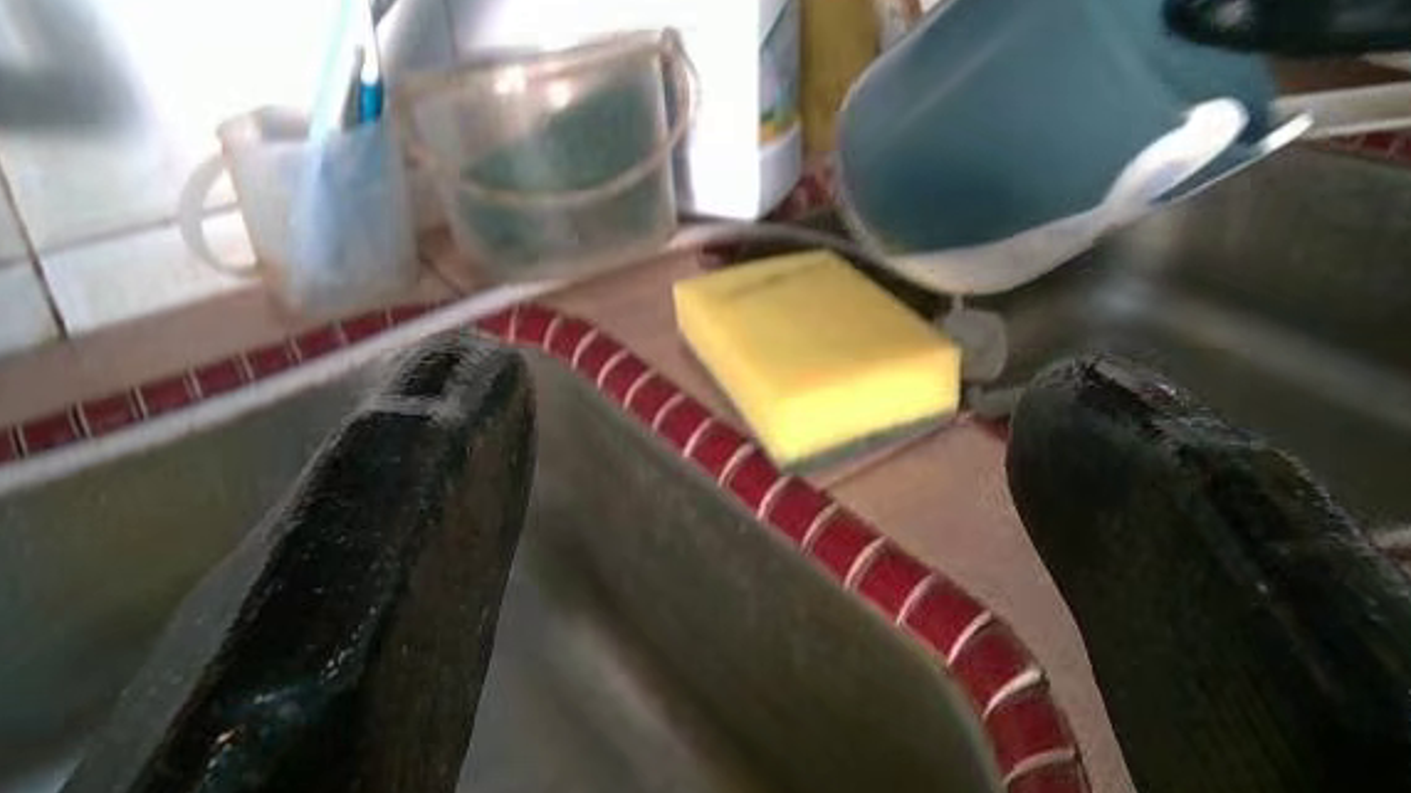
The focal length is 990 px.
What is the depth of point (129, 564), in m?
0.37
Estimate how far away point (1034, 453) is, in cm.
10.0
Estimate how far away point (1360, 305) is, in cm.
60.3
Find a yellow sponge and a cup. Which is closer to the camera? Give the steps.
Yellow sponge: at (826, 364), depth: about 32.6 cm
Cup: at (997, 124), depth: about 24.7 cm
Comparison: 24.7 < 32.6
Answer: cup
